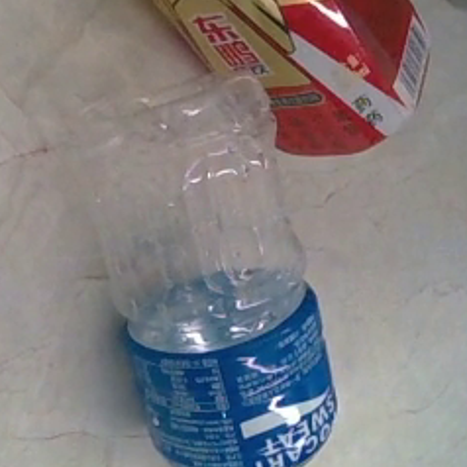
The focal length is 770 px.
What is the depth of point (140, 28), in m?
0.28
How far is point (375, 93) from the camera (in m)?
0.27
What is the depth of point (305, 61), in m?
0.26
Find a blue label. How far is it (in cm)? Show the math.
Location: (246, 411)
Edge pixels: (150, 420), (328, 372)
Span in pixels = sqrt((328 - 150)^2 + (420 - 372)^2) = 184 px
True span ≈ 5.8 cm
Distance from the camera = focal length * true span / span in pixels = 770 * 5.8 / 184 = 24.3 cm
